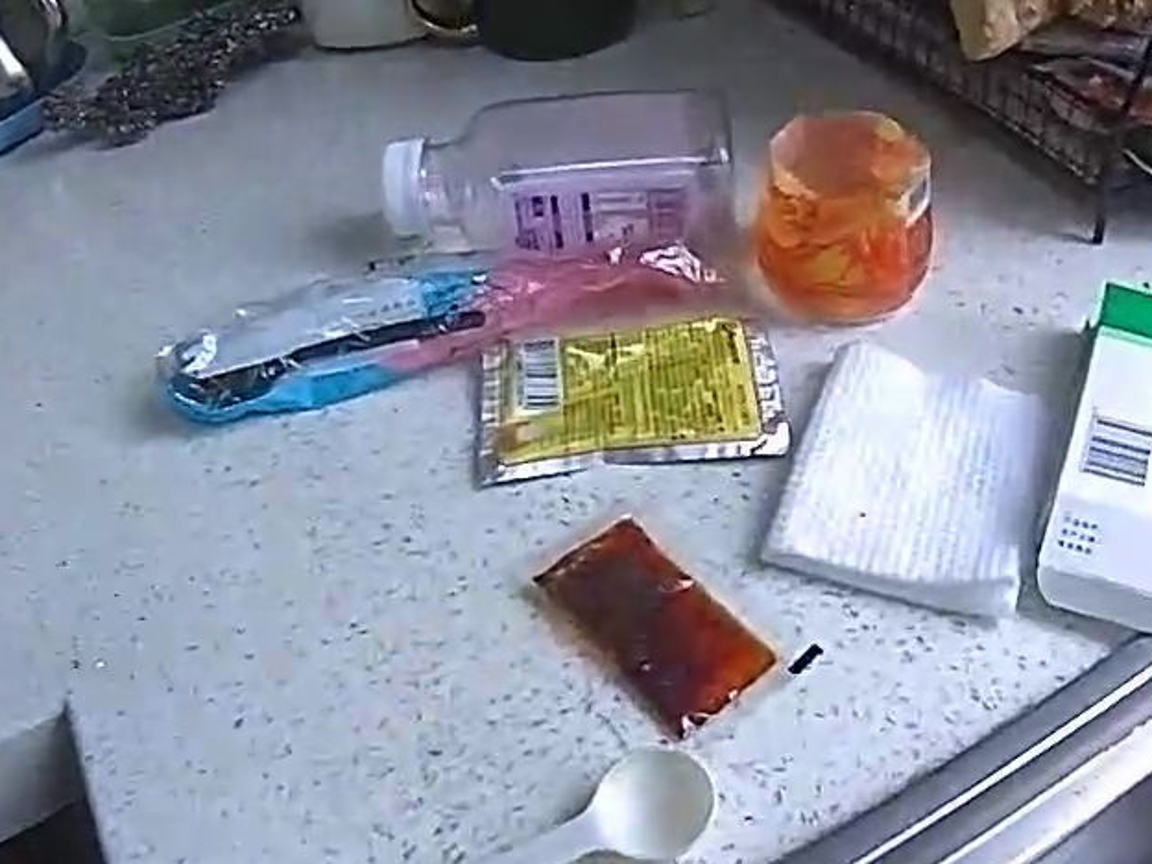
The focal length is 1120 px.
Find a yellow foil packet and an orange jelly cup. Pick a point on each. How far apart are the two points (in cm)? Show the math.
Yellow foil packet: at (632, 397), depth ≈ 36.9 cm
Orange jelly cup: at (848, 213), depth ≈ 35.9 cm
Difference across the image ≈ 9.6 cm
Depth difference = 36.9 - 35.9 = 1.0 cm
Straight-line distance = sqrt(difference across the image^2 + depth difference^2) = sqrt(9.6^2 + 1.0^2) = 9.7 cm
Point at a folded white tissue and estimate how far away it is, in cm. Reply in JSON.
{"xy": [912, 477], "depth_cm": 34.2}
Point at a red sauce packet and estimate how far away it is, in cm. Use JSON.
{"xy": [660, 628], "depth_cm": 31.8}
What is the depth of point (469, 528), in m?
0.345
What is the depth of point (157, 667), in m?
0.316
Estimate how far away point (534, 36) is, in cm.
51.9
